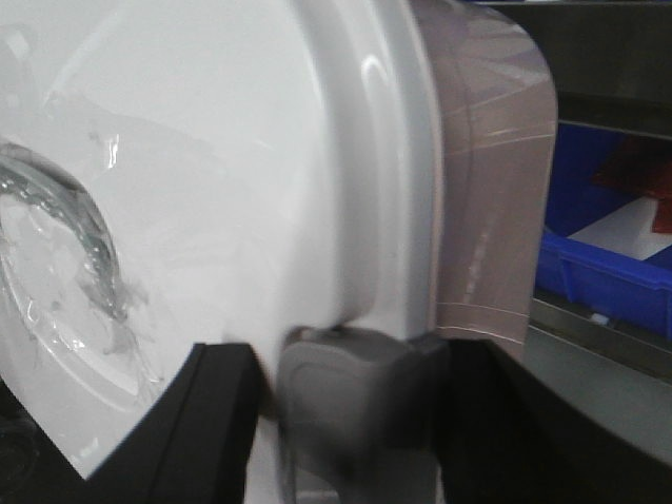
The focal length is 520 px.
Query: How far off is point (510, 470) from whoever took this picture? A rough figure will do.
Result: Approximately 7 centimetres
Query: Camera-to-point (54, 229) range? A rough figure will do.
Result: Approximately 16 centimetres
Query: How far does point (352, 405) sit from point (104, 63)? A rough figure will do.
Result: Approximately 9 centimetres
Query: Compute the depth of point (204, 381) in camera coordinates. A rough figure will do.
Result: Approximately 9 centimetres
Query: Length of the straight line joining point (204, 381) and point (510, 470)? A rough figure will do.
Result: Approximately 5 centimetres
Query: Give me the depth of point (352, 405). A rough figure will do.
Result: Approximately 9 centimetres
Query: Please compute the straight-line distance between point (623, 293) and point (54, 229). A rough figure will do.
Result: Approximately 82 centimetres
